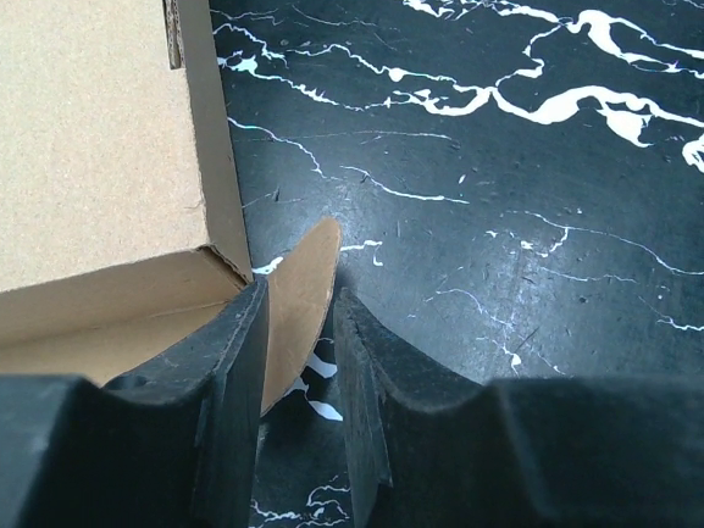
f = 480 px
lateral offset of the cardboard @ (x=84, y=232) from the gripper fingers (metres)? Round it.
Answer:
Left by 0.06 m
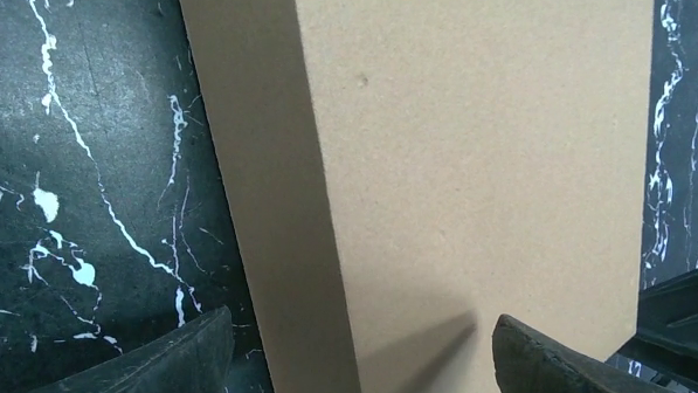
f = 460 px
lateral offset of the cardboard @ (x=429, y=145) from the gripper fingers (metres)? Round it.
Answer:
Right by 0.02 m
